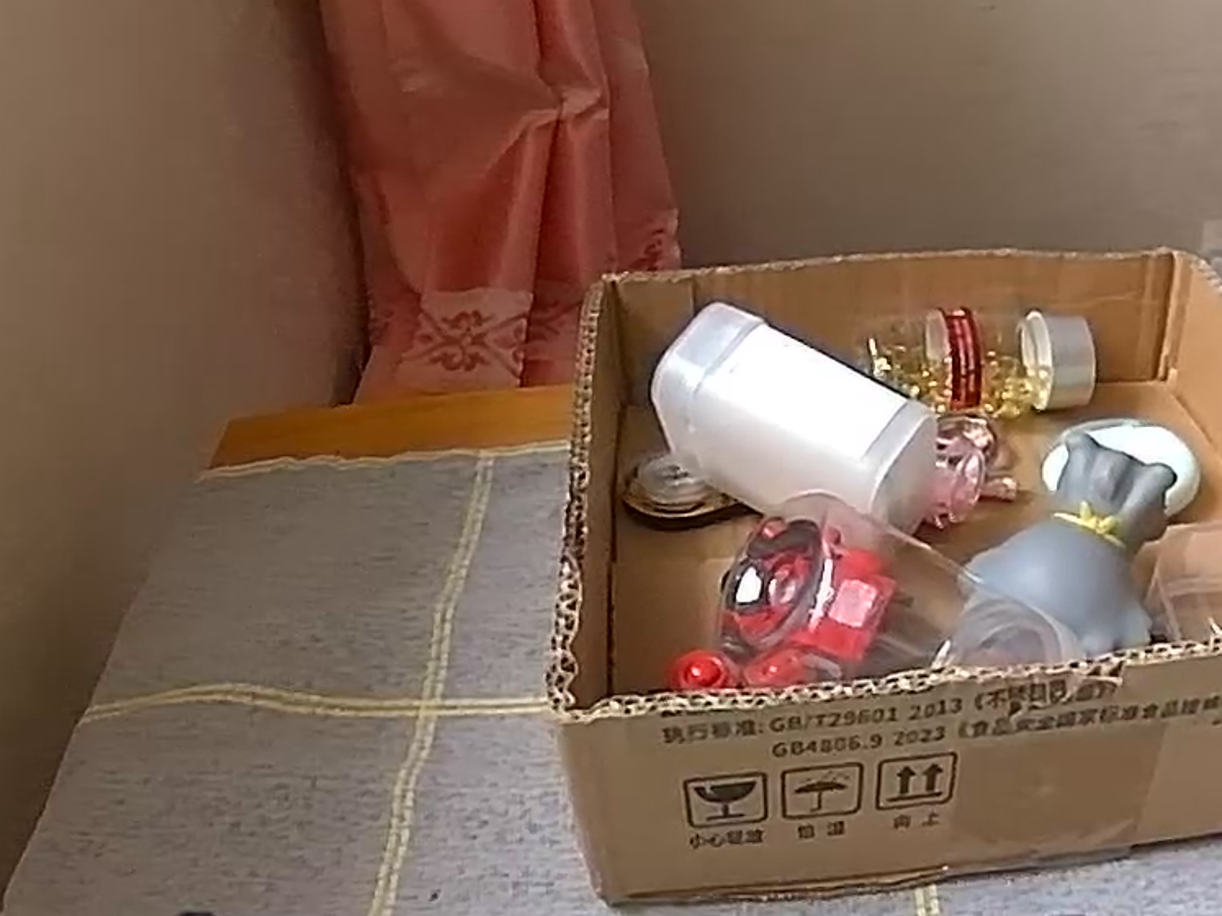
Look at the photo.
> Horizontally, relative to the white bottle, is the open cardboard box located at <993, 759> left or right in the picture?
right
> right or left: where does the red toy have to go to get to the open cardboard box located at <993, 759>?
right
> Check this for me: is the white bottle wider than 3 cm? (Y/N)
Y
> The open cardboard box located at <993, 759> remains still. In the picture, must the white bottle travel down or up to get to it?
down
